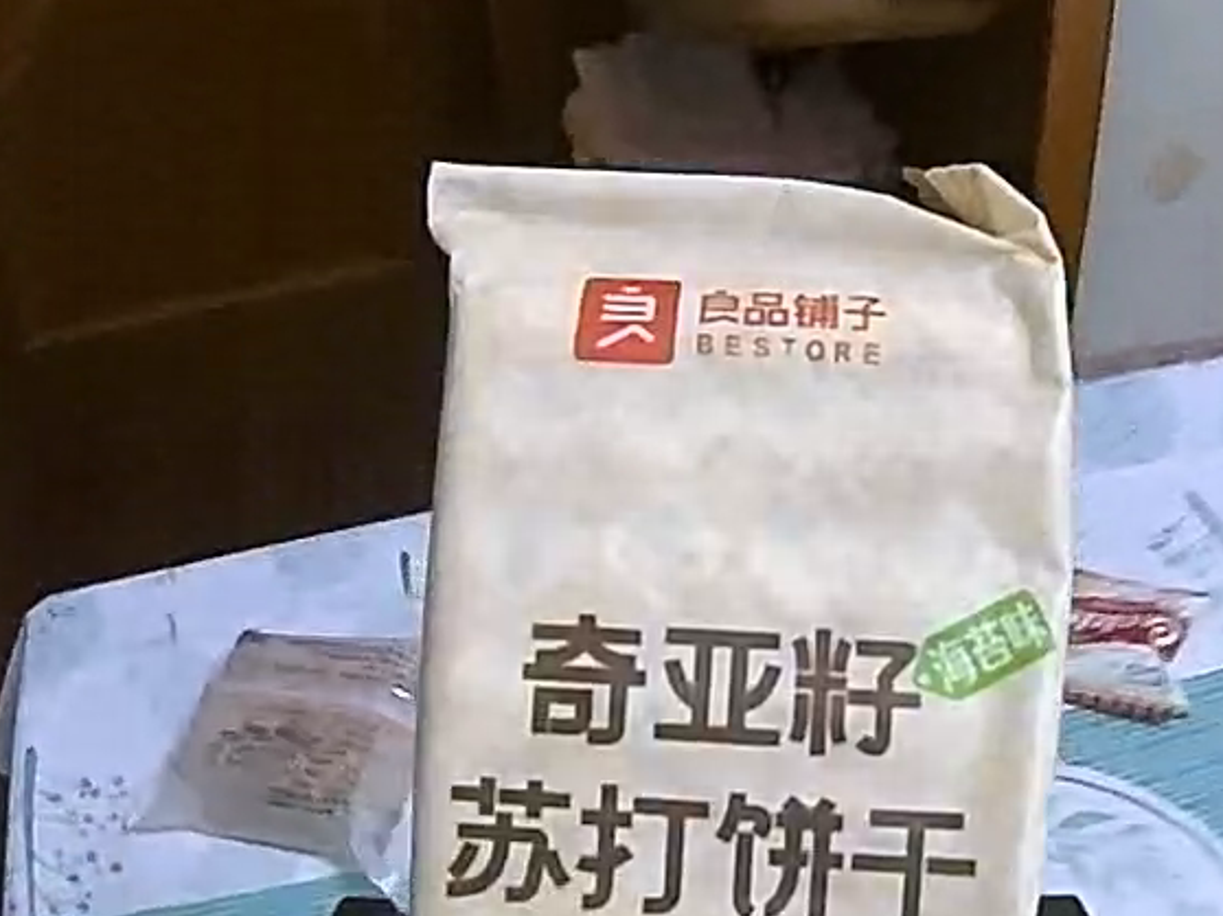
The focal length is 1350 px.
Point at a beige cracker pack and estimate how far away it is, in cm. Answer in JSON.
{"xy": [752, 544], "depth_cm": 12.1}
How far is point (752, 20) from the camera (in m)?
0.954
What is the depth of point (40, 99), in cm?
135.2
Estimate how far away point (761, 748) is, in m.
0.118
